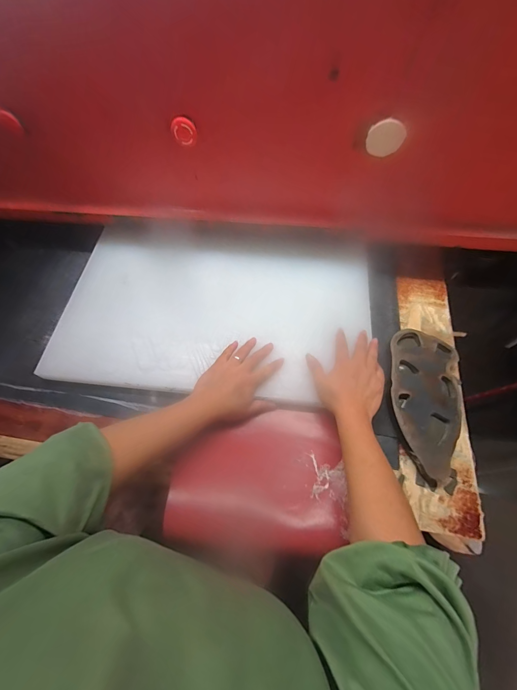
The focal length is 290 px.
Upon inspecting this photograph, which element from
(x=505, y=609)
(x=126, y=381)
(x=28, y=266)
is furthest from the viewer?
(x=505, y=609)

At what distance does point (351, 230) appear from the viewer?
1.779 feet

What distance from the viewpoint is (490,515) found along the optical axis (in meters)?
1.060

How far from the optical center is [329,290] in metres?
0.564

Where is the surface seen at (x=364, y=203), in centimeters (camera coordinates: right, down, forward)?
(18.4, -24.7, 50.7)

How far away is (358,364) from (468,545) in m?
0.689

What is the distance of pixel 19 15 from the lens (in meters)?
0.465

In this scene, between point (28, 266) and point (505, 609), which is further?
point (505, 609)

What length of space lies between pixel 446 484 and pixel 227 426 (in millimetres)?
352

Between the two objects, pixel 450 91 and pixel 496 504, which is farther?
pixel 496 504

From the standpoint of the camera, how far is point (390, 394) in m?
0.486

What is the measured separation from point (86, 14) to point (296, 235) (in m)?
0.513

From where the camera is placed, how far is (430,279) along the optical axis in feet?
2.043

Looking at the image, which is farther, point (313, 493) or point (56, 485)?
point (313, 493)

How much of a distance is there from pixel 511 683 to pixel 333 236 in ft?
4.592

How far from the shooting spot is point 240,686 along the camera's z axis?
0.605 ft

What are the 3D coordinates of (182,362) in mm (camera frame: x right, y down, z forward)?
(-134, 31, 518)

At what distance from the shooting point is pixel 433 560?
0.856ft

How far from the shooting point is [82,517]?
29.4 centimetres

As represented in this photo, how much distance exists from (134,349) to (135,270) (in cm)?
18.9

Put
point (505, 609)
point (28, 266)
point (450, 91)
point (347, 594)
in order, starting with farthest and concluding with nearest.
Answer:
1. point (505, 609)
2. point (28, 266)
3. point (450, 91)
4. point (347, 594)

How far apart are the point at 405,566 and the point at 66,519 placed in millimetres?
311

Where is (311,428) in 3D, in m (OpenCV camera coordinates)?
(0.087, 0.136, 0.474)
